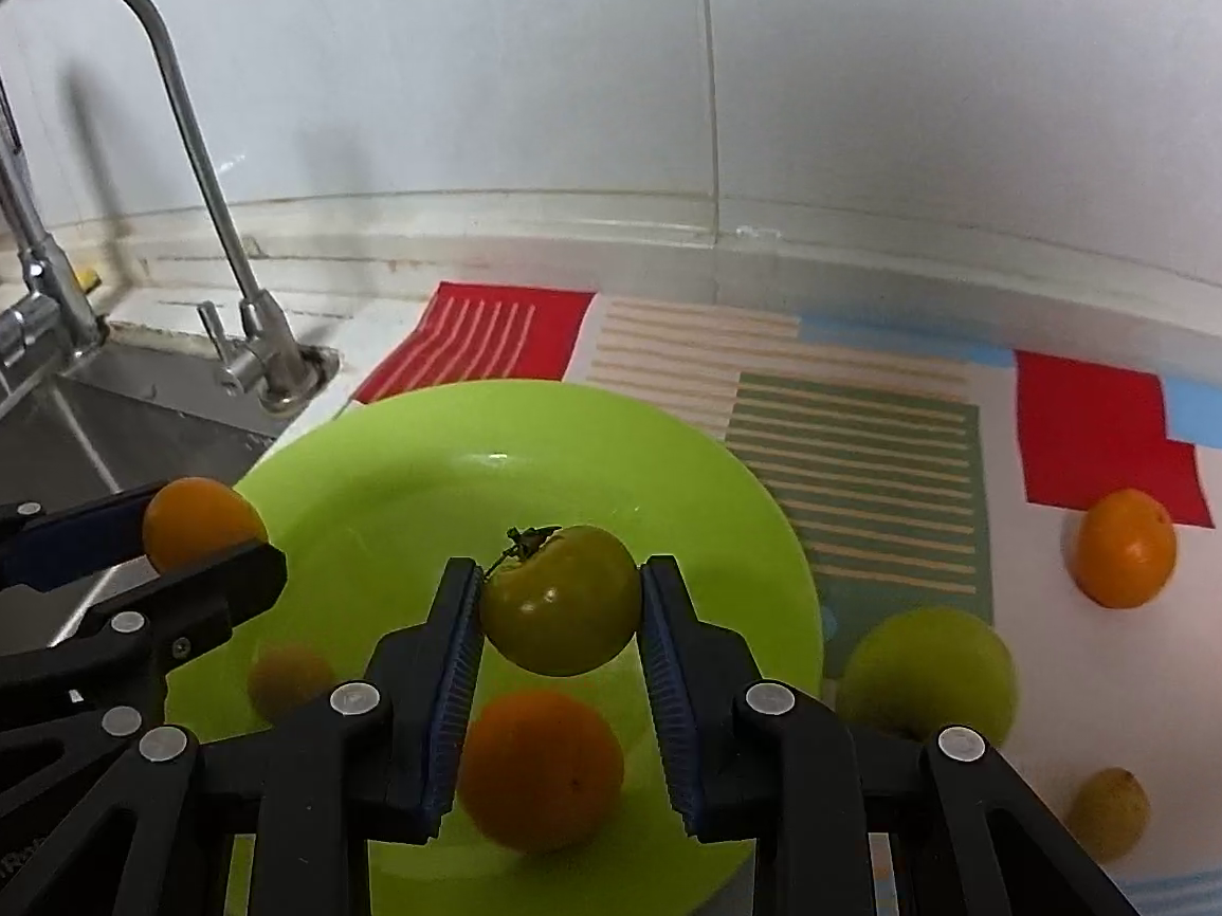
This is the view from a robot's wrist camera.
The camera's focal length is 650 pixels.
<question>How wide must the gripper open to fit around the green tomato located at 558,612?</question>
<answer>approximately 2.8 centimeters</answer>
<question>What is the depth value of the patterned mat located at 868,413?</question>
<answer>approximately 24.6 centimeters</answer>
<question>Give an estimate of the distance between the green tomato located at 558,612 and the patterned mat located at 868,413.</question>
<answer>approximately 19.4 centimeters</answer>
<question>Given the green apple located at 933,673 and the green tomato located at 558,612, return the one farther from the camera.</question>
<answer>the green apple</answer>
